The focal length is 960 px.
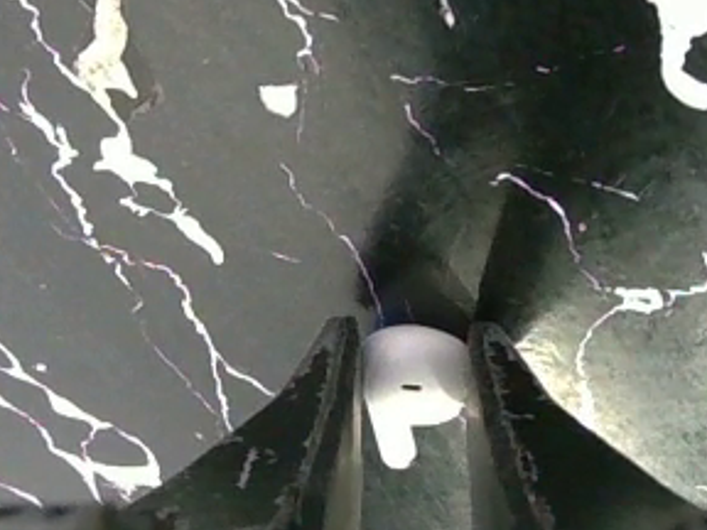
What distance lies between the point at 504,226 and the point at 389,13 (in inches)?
1.37

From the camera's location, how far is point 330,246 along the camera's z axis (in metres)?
0.147

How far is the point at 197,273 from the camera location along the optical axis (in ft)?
0.529

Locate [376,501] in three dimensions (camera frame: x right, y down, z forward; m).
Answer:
(0.005, 0.046, 0.190)

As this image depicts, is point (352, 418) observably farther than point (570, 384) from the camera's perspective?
No

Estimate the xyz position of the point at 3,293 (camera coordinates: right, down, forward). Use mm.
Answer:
(-64, 5, 182)

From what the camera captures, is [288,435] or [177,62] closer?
[288,435]

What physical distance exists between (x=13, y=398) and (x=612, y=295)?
0.130 meters

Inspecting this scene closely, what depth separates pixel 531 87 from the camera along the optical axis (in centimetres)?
11.8

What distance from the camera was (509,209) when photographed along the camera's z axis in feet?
0.431

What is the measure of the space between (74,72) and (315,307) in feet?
0.169

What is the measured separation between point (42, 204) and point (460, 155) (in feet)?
0.241

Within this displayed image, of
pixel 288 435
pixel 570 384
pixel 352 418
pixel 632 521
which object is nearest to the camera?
pixel 632 521

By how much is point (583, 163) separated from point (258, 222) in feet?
0.169

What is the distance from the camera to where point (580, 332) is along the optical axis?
0.143 metres

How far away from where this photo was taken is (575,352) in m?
0.146

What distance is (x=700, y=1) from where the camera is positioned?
4.07 inches

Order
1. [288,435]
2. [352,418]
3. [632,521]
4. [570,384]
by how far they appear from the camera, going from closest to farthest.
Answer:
1. [632,521]
2. [288,435]
3. [352,418]
4. [570,384]

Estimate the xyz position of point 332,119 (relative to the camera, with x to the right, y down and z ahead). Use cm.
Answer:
(-0.3, -2.0, 13.1)

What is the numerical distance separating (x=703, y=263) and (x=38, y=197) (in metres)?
0.105

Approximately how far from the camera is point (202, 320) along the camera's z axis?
0.169 m

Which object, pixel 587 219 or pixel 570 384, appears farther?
pixel 570 384

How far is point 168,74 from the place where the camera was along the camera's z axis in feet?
0.442
